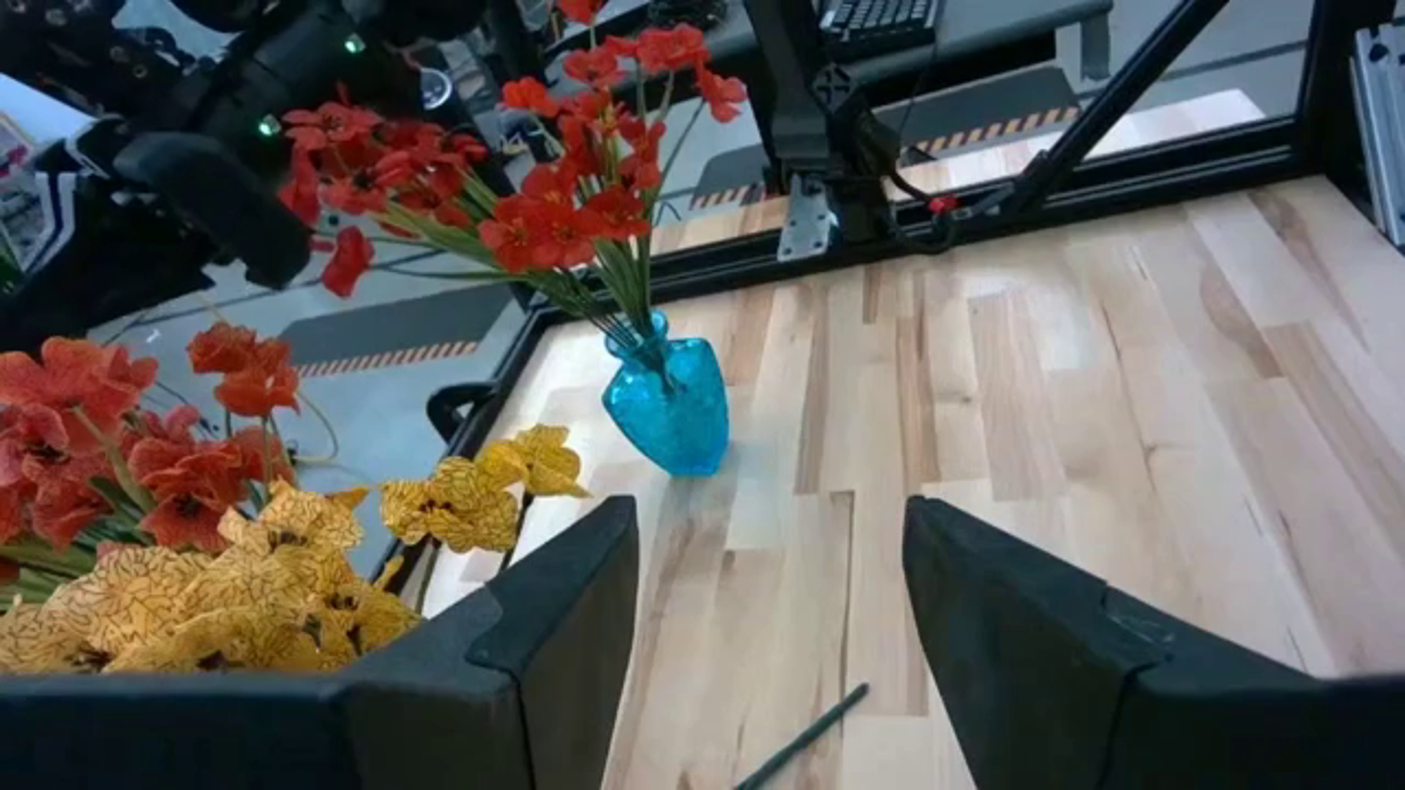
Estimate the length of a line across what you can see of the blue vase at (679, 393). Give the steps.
Actual span ≈ 8.9 cm
Edges: (604, 393), (725, 393)
Apparent span = 725 - 604 = 121 px
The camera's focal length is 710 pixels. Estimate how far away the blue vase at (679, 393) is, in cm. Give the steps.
Depth = focal length · actual span / apparent span = 710 · 8.9 / 121 = 52.2 cm
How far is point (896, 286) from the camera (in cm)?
64.3
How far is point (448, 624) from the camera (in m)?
0.066
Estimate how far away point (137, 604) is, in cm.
13.5
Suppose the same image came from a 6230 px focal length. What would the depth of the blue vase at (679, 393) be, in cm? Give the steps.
Depth = focal length · actual span / apparent span = 6230 · 8.9 / 121 = 458.2 cm
